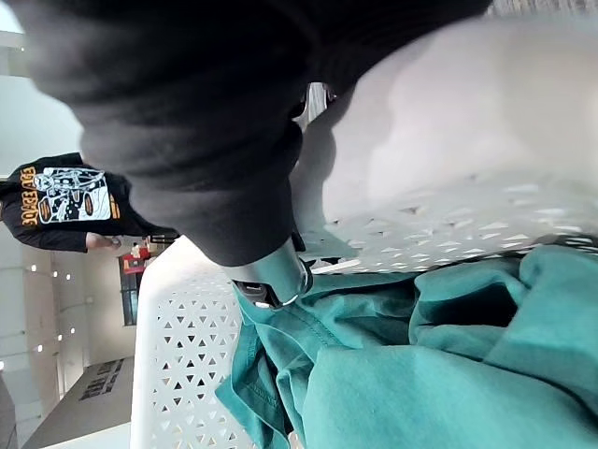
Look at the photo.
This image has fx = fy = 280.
camera to point column 341, row 106 distance pls
Give it in mm. Answer: The camera is 65 mm from point column 341, row 106.
What's farther from the viewpoint: point column 168, row 270 or point column 239, row 266? Answer: Point column 168, row 270 is the farther one.
Tell me how far into the scene point column 543, row 267 sits, measured from the camera. Give it in mm. Answer: 82 mm from the camera.
Give me the depth of point column 195, row 218. Give it in mm. Answer: Point column 195, row 218 sits about 64 mm away.
I need to know which is nearer the camera, point column 403, row 322 or point column 441, row 392. Answer: Point column 441, row 392 is closest.
In three-dimensional space, how far apart are point column 403, row 322 and point column 441, row 392? Give it in mm. Answer: ~56 mm
Estimate the true distance between point column 239, row 266 and point column 341, row 106. Give it in mm. Answer: Estimated: 50 mm.
